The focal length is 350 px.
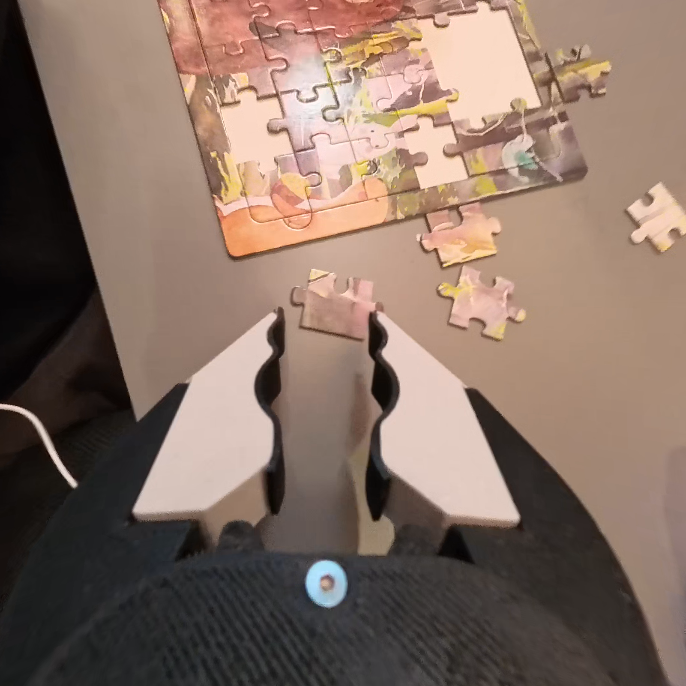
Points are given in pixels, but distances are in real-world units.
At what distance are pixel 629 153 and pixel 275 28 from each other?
0.225 meters

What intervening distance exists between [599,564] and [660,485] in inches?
7.71

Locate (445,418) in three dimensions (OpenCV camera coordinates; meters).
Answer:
(0.024, 0.018, 0.084)

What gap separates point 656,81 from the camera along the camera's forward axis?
0.234 m

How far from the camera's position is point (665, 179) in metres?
0.225

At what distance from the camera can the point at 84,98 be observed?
0.170 metres

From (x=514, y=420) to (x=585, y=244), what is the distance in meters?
0.114

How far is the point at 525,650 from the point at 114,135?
0.236 metres

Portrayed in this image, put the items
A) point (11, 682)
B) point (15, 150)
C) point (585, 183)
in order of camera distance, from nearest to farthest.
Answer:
point (11, 682)
point (15, 150)
point (585, 183)

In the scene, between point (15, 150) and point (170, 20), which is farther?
point (170, 20)

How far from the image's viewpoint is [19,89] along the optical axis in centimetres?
16.5

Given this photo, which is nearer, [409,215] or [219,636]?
[219,636]

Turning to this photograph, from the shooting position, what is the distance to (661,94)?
0.766 ft

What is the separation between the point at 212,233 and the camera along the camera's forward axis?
0.568 feet

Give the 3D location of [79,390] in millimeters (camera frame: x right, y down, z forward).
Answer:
(-151, 27, 190)

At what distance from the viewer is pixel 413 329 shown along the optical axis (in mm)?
184

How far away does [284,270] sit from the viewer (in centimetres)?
17.7

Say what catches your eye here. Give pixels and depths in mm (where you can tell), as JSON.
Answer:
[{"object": "white cable", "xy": [30, 417]}, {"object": "board", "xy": [483, 62], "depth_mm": 214}]
